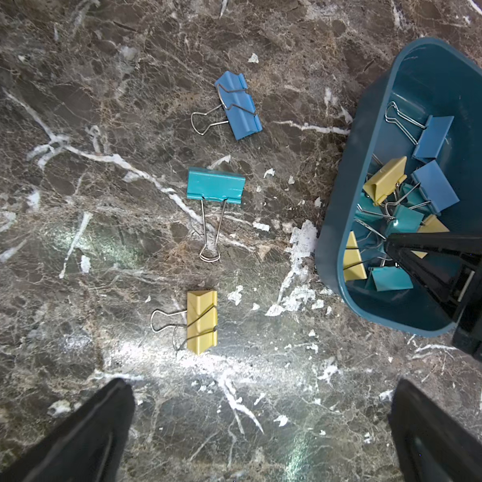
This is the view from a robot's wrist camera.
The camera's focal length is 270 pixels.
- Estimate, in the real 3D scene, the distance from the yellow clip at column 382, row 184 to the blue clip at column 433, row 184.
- 7 centimetres
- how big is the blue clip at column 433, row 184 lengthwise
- 5 centimetres
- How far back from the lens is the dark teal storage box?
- 28 centimetres
